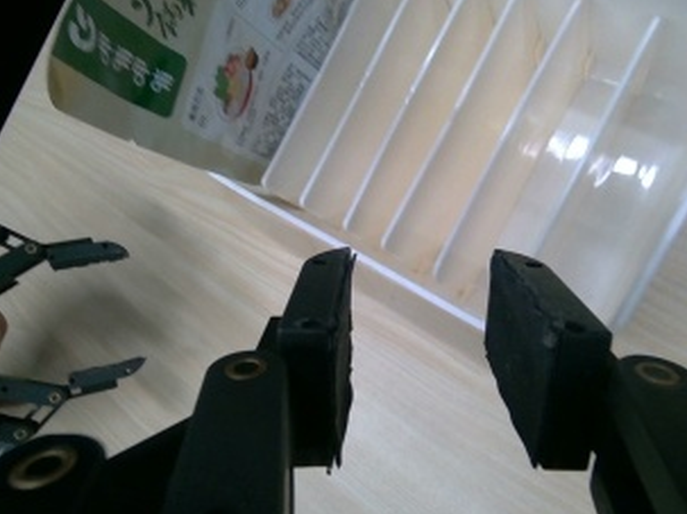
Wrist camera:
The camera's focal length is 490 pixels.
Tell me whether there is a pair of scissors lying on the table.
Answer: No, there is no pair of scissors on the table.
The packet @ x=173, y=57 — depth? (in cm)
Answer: Approx. 16.9 centimeters
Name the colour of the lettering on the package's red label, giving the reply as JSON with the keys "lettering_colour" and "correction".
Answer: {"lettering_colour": "white", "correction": "the label is green, not red"}
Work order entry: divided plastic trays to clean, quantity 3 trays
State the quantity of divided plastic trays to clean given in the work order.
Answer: The work order gives a quantity of 3 trays.
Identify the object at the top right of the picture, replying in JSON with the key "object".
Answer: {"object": "translucent plastic tray with divided compartments"}
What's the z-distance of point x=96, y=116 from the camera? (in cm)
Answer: Approx. 14.9 centimeters
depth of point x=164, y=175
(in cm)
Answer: Approx. 35.4 centimeters
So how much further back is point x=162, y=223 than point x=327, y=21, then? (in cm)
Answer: Approx. 12.8 centimeters
